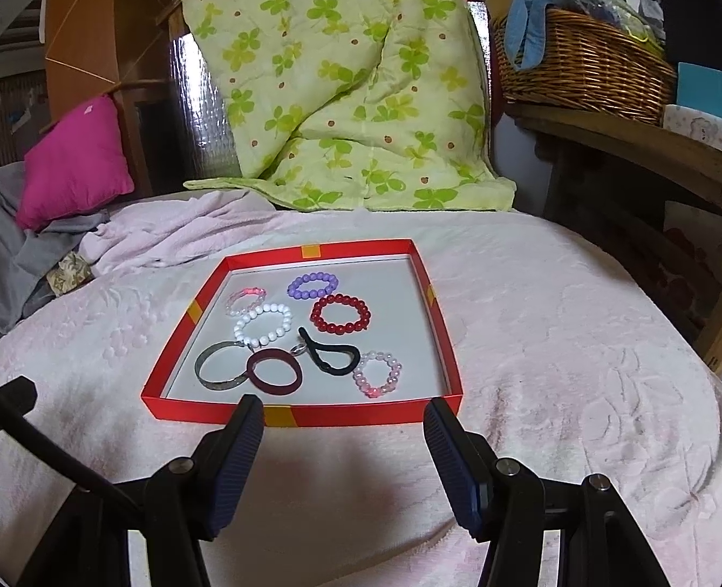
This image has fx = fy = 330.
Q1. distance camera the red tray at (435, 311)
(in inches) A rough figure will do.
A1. 13 inches

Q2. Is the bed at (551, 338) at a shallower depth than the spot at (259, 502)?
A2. no

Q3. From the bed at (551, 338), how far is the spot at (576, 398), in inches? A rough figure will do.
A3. 3 inches

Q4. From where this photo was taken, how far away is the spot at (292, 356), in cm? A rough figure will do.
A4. 29 centimetres

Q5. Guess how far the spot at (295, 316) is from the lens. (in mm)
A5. 354 millimetres

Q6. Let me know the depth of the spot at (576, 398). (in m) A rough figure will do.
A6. 0.25 metres

